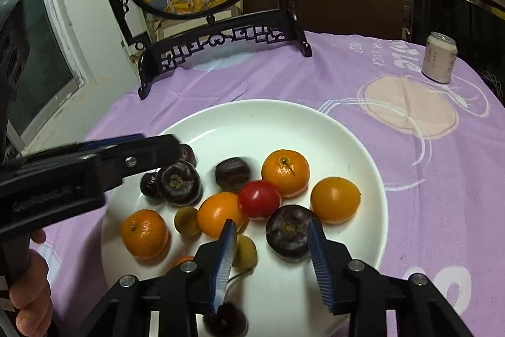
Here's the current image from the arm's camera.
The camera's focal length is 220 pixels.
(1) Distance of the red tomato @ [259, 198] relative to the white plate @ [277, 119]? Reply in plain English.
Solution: Estimated: 114 millimeters.
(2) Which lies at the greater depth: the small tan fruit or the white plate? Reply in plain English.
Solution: The white plate is the more distant one.
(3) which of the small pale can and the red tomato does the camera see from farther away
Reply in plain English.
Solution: That would be the small pale can.
